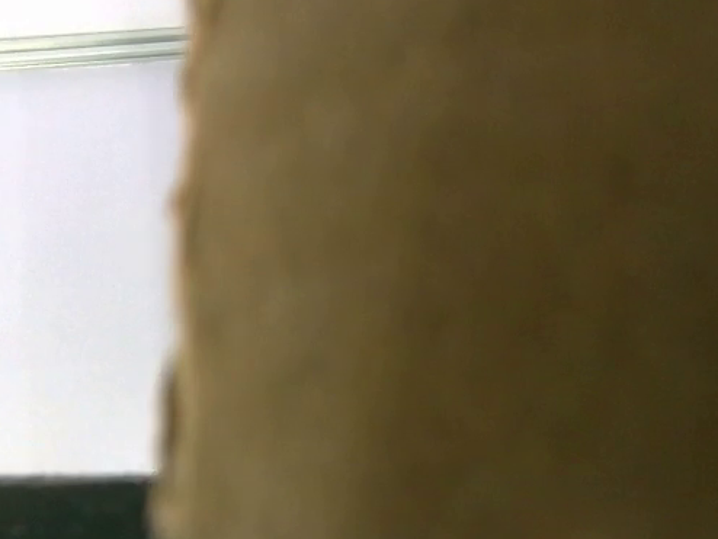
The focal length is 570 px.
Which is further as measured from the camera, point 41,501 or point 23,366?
point 23,366

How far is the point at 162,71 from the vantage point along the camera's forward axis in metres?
0.647

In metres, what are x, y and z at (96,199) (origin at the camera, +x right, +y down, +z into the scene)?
(-0.290, -0.077, 0.623)

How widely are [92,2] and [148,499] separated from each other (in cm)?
72.4

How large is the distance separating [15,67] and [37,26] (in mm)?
52

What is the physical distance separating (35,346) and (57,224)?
13.5 cm

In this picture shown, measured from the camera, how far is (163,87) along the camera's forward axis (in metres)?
0.644

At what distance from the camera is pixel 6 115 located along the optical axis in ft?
2.079

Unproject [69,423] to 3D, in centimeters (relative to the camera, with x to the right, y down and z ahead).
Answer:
(-31.0, 16.4, 58.7)

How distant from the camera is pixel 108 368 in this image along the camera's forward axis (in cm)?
59.6

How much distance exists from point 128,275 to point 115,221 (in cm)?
6.2

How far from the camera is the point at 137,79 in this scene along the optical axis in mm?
645

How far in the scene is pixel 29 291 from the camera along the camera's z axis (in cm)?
60.8

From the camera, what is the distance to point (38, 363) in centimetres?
59.6

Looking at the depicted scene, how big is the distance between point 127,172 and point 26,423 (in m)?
0.293

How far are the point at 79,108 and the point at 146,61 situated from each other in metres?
0.092

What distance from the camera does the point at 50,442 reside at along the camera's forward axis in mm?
584

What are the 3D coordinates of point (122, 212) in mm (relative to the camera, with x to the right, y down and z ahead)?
(-260, -62, 621)

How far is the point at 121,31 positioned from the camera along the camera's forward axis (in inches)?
25.18
